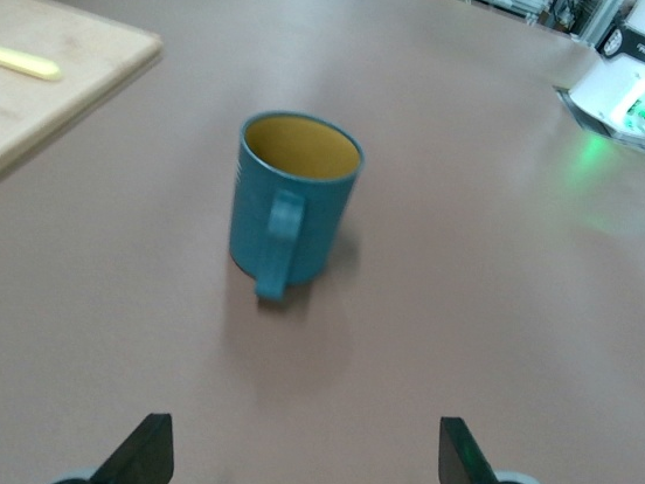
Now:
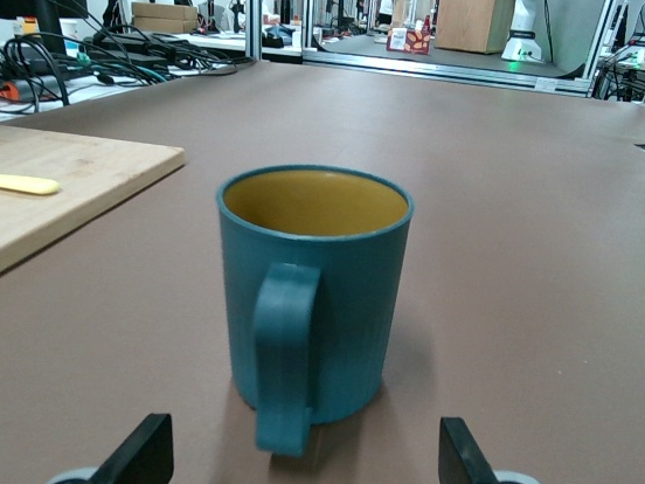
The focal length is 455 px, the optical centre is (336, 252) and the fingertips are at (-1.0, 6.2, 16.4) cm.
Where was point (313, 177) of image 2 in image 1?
[302, 123]
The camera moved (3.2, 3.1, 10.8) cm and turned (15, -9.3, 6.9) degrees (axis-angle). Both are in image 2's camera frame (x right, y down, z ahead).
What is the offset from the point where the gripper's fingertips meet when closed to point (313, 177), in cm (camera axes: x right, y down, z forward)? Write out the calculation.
Same point in image 1: (302, 123)
Lens distortion: small
Corrected for the turn = (302, 123) rotated by (-15, 9.3, -6.9) degrees = (368, 246)
Parallax in y = 246 - 177 = 69 px
Pixels from centre = 246 - 252 = -6 px
Depth = (focal length * move down - pixels from centre * move ahead) / parallax = (455 * 3.1 - (-6) * 10.8) / 69 = (1410.5 - (-64.8)) / 69 = 1475.3 / 69 = 21.4 cm
Right of the camera = (x - centre x) * depth / focal length = (313 - 336) * 21.4 / 455 = -1.1 cm
Down from the camera = (y - centre y) * depth / focal length = (177 - 252) * 21.4 / 455 = -3.5 cm
From the fingertips = (right, down, depth) - fingertips = (-1.1, -3.5, 21.4) - (-1.0, 6.2, 16.4) = (-0.1, -9.7, 5.0) cm
Between the fingers? no
